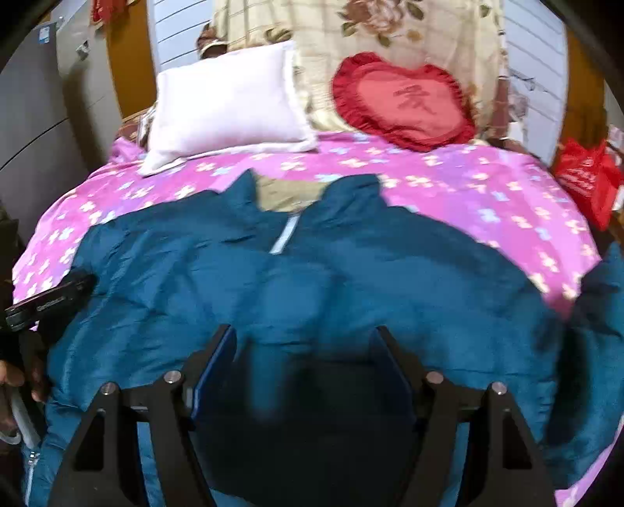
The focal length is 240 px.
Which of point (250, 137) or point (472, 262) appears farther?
point (250, 137)

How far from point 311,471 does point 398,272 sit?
155 mm

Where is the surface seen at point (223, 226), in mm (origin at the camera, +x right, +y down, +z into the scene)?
(-80, -41, 234)

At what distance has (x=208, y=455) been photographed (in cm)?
8.8

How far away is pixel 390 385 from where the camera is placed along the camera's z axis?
82mm

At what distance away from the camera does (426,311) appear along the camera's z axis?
6.33 inches

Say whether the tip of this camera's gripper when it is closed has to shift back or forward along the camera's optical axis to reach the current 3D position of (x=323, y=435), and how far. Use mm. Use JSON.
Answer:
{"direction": "back", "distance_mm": 28}

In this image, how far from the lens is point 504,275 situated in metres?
0.169

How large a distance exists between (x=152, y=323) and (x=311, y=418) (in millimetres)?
124

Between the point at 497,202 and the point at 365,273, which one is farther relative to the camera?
the point at 497,202

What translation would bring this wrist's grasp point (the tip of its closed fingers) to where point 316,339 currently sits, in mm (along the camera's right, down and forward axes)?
(8, 7, 9)

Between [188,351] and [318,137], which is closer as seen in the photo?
[188,351]

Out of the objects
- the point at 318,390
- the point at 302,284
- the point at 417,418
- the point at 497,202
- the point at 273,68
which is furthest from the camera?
the point at 273,68

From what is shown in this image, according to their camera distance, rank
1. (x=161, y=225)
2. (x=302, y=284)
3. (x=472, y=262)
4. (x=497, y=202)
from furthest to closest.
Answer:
(x=497, y=202) → (x=161, y=225) → (x=472, y=262) → (x=302, y=284)

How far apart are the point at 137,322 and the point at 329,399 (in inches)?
5.61

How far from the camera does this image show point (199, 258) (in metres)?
0.180

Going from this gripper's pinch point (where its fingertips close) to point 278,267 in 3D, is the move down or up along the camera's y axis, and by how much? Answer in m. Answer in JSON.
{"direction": "up", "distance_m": 0.036}

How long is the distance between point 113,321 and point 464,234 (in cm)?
33.2

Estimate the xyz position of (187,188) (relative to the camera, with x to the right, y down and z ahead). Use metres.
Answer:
(-0.199, -0.136, 0.368)

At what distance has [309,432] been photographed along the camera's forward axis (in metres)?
0.103

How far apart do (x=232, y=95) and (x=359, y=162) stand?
1.110 ft

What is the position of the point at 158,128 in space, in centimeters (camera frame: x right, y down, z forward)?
(-36.4, -35.1, 45.5)

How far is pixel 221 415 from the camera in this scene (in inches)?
4.18

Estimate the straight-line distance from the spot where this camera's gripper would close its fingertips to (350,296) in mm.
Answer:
46

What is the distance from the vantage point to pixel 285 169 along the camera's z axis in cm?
38.0

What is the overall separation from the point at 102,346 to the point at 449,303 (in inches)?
10.78

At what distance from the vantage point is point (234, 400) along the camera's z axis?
0.372ft
